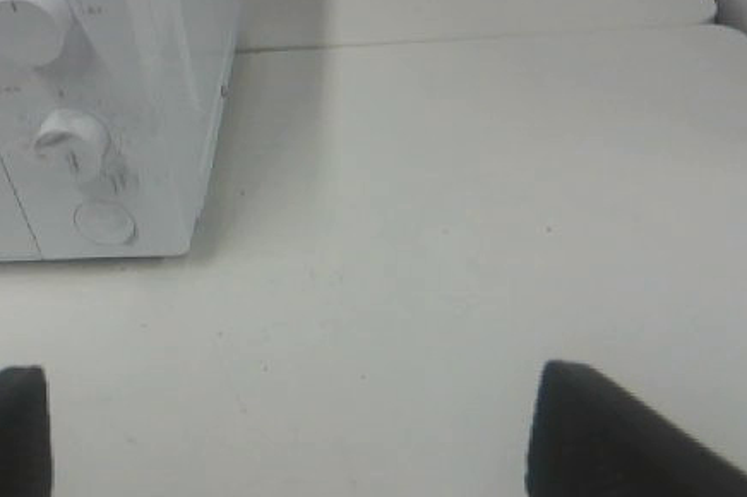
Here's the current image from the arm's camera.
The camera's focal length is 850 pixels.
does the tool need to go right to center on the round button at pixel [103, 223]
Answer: no
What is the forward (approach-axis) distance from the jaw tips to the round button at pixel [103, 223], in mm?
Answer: 366
